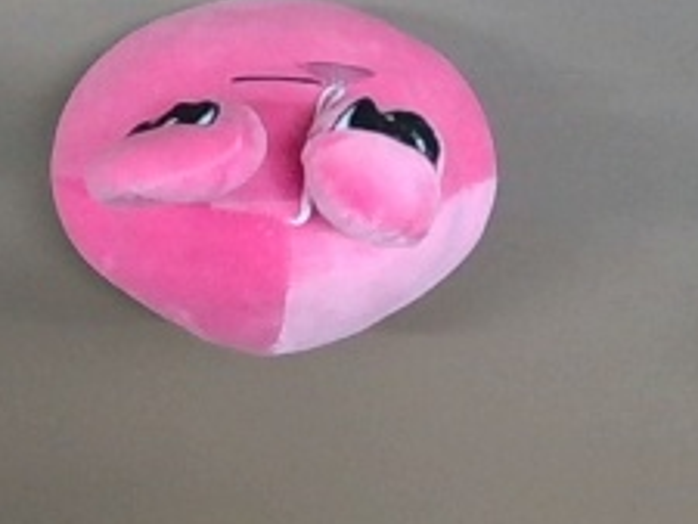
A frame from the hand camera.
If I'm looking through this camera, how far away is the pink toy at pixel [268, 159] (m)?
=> 0.424 meters
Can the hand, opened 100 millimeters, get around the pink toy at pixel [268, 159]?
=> no
